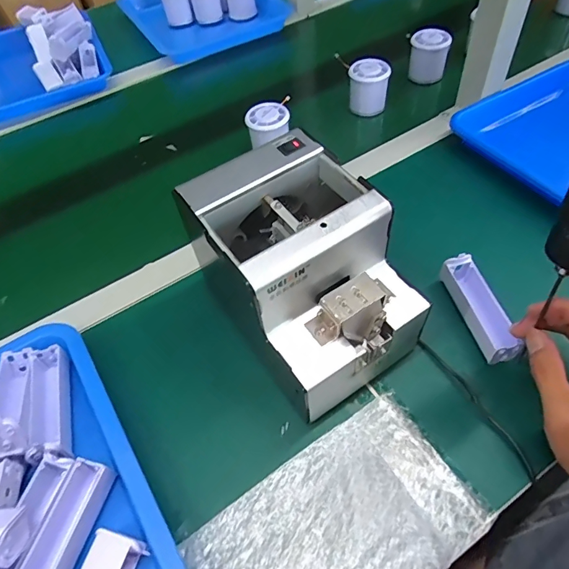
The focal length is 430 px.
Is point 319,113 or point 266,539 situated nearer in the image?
point 266,539

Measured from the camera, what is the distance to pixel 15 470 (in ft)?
1.094

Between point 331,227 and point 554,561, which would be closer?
point 331,227

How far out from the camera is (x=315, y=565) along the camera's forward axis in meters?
0.309

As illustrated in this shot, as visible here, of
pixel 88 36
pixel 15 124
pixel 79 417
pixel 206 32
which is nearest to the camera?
pixel 79 417

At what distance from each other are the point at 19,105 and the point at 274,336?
2.319 ft

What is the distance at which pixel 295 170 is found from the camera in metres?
0.357

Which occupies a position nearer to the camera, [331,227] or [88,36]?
[331,227]

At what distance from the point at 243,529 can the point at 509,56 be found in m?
0.647

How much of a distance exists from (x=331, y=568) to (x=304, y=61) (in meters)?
0.948

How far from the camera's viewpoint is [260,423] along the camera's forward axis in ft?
1.245

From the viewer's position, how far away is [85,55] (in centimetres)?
80.3

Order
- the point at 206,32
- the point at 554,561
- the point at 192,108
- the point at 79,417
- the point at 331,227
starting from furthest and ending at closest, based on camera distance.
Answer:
the point at 192,108
the point at 206,32
the point at 554,561
the point at 79,417
the point at 331,227

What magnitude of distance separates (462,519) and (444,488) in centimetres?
2.3

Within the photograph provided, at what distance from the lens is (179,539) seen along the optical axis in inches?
12.93

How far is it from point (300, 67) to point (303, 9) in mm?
118

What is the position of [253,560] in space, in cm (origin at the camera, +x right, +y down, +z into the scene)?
(-2.2, 20.1, 31.3)

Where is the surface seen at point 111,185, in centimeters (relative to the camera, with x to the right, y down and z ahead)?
(-26.8, -15.4, 66.7)

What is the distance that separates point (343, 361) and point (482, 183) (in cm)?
35.8

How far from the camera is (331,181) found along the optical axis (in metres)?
0.365

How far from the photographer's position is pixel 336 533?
320mm

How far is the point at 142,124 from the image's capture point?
100.2cm

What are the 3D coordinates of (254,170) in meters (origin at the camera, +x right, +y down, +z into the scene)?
(-0.024, -0.093, 0.351)
